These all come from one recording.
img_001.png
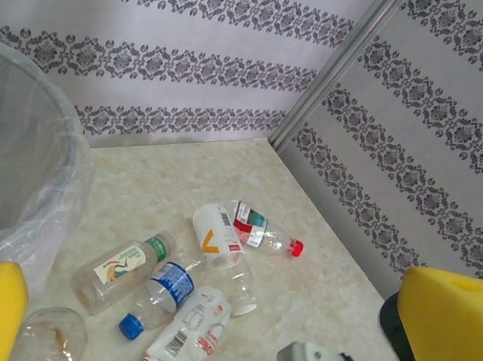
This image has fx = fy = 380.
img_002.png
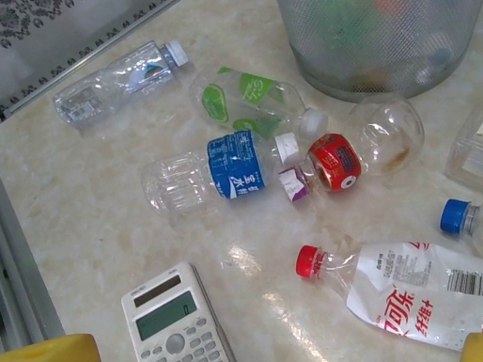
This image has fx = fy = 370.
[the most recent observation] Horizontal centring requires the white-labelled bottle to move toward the right.
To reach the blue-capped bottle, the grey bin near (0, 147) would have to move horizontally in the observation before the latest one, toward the right.
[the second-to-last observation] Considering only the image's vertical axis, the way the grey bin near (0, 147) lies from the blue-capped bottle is up.
